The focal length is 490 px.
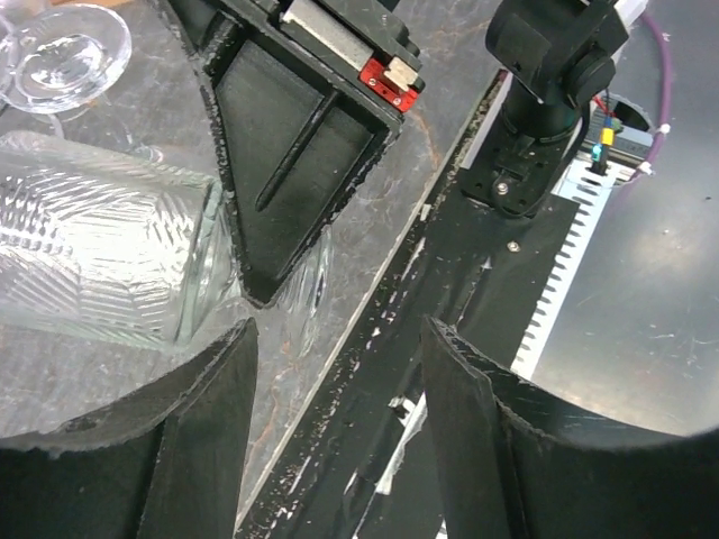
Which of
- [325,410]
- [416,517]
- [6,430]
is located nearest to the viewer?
[416,517]

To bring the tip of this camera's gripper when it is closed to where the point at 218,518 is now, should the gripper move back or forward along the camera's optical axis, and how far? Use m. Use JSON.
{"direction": "back", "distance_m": 0.051}

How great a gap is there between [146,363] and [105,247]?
0.318 m

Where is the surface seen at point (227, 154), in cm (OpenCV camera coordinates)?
(-4.3, -3.8, 15.8)

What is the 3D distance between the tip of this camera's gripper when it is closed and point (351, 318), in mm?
273

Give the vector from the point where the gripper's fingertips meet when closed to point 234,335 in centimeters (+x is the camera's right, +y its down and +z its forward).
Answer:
(-2.7, -0.1, -2.0)

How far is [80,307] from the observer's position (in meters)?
0.154

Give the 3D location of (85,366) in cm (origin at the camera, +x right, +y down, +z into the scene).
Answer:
(-25.1, 8.9, 43.6)

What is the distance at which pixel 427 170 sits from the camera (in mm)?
460

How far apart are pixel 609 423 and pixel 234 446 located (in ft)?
0.256

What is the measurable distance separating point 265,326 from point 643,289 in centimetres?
31.5

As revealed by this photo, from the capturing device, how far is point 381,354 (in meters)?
0.407

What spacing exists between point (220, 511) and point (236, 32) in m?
0.132

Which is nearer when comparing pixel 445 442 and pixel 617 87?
pixel 445 442

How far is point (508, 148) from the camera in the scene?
441 millimetres

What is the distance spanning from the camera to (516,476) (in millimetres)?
68

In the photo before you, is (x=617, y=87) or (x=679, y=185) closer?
(x=679, y=185)

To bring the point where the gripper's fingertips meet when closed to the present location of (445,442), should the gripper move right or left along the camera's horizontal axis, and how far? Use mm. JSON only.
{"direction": "right", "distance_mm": 26}

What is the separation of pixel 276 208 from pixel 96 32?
168mm

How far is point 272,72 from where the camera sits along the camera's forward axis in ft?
0.511

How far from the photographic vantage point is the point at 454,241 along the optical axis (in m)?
0.431

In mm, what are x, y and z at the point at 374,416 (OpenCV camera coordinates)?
(12, 118, 391)

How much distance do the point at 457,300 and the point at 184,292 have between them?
295 millimetres

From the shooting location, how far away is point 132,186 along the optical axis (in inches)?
6.08

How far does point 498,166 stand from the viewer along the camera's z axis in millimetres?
435

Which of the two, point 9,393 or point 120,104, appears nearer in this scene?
point 9,393

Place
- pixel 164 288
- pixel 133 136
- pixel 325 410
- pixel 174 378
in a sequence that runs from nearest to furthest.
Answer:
pixel 174 378
pixel 164 288
pixel 325 410
pixel 133 136
